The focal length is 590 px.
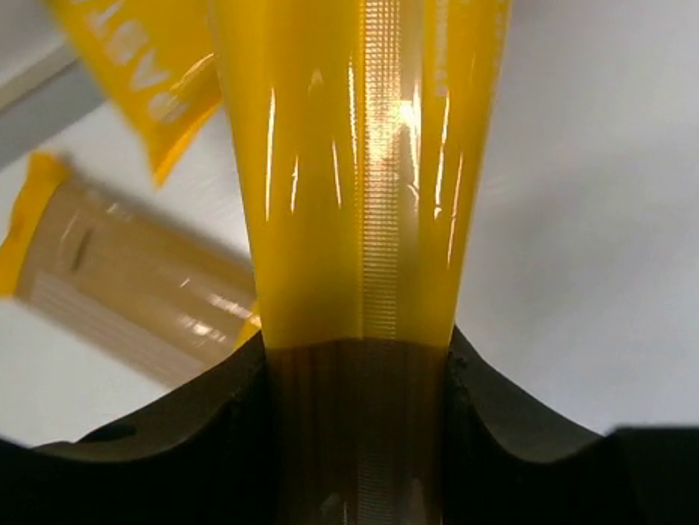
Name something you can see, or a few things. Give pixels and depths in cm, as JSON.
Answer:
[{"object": "pack", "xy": [358, 110], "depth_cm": 10.5}]

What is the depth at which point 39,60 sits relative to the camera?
0.281 meters

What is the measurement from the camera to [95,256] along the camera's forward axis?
12.87 inches

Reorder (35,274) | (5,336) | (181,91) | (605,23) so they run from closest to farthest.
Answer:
(181,91), (605,23), (35,274), (5,336)

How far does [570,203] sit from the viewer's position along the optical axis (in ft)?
0.980

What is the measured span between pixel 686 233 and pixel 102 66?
0.284 metres

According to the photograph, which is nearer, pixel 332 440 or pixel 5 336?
pixel 332 440

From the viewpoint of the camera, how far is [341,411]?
114mm

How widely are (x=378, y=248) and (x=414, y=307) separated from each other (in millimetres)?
13

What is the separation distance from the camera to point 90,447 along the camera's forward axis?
64 millimetres

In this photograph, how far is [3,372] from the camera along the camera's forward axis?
14.58 inches

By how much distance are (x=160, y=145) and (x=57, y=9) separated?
0.074 m

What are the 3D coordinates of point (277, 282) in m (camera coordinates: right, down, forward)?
(-0.013, 0.004, 0.112)

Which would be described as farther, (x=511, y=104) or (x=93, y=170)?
(x=93, y=170)

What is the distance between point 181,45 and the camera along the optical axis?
23.5cm

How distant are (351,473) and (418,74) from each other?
76 millimetres

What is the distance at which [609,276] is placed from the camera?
0.974 ft

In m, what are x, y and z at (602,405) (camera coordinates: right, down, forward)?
(0.132, 0.075, 0.302)
